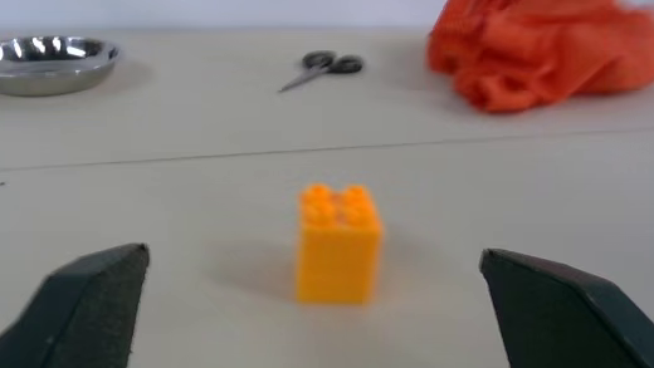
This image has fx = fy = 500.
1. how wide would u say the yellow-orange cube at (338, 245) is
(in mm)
about 33 mm
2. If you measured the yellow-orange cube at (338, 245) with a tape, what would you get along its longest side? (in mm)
about 52 mm
